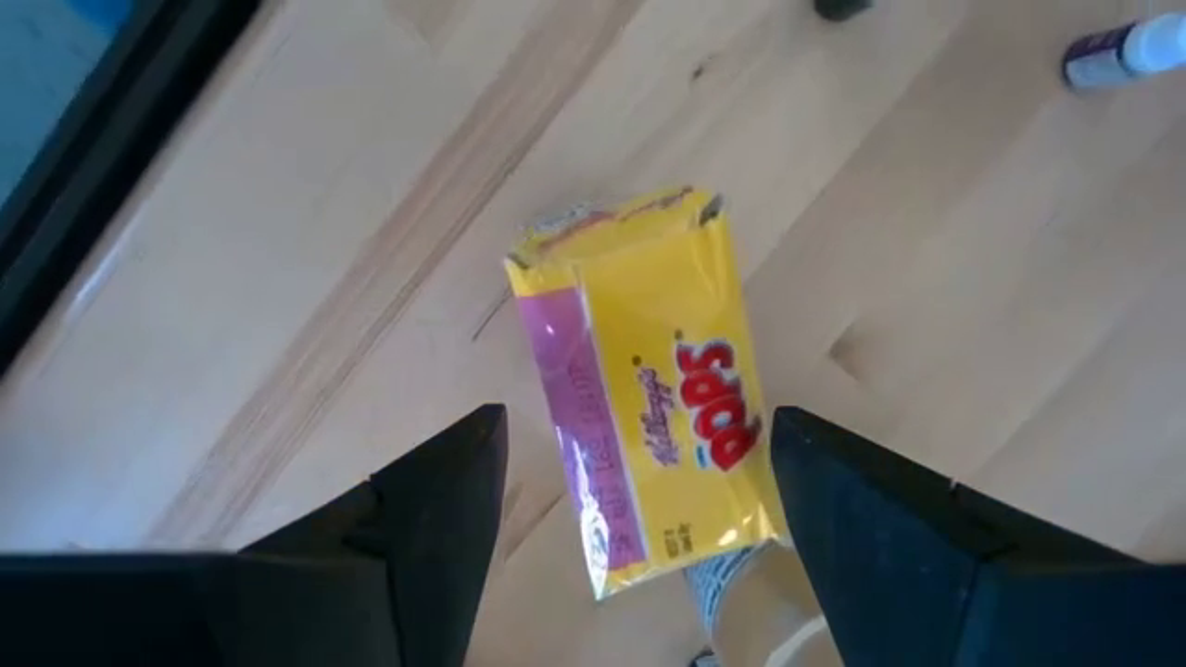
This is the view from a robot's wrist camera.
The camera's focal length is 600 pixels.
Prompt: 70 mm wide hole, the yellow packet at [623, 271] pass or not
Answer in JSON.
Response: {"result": true}

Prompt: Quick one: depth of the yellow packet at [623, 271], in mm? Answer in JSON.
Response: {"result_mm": 104}

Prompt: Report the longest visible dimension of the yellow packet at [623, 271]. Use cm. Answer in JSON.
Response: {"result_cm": 7.0}

